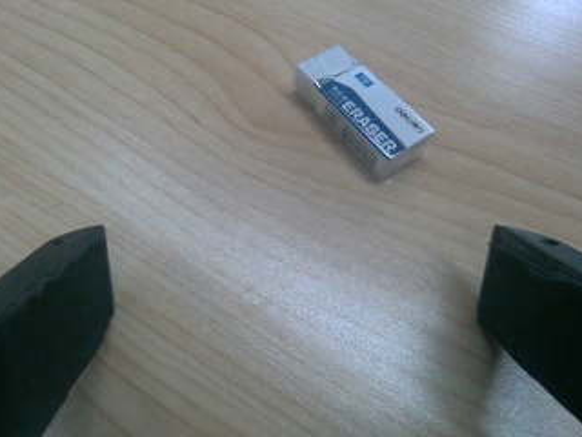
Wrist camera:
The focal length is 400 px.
the small eraser at (377, 122) max extent (meters) = 0.044
the small eraser at (377, 122) physical width (meters) = 0.020
the small eraser at (377, 122) z-depth (meters) = 0.111
